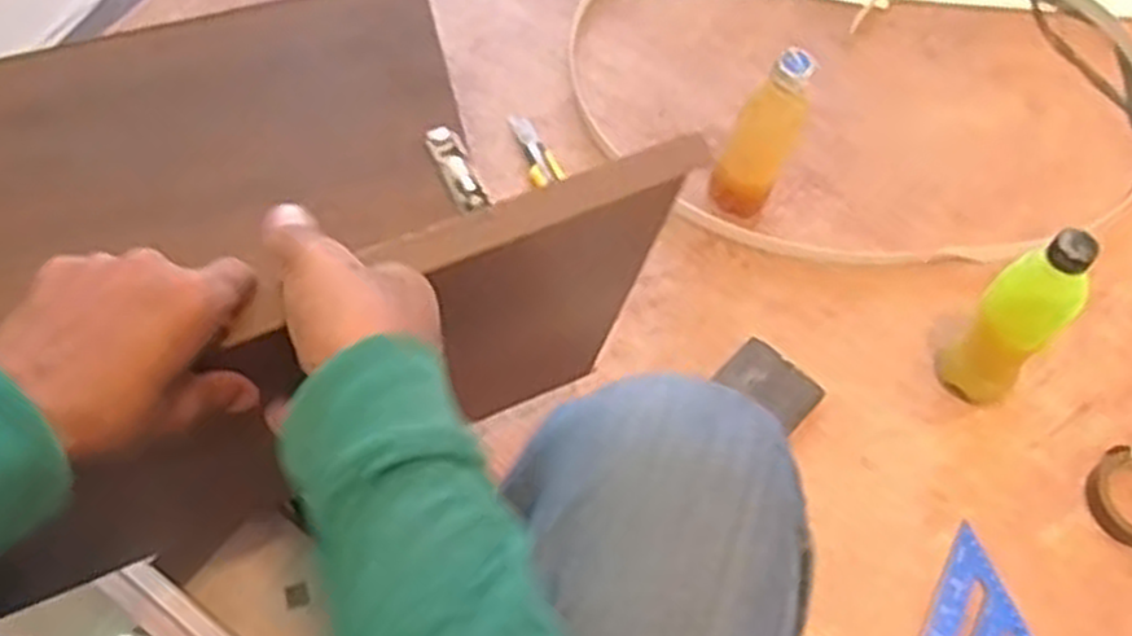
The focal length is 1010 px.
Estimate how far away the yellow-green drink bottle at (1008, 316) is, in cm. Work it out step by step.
Endpoints: (1092, 236), (949, 392)
Real span ~ 17.0 cm
Apparent span = sqrt((1092 - 949)**2 + (392 - 236)**2) = 212 px
Depth = focal length * real span / apparent span = 1010 * 17.0 / 212 = 81.0 cm
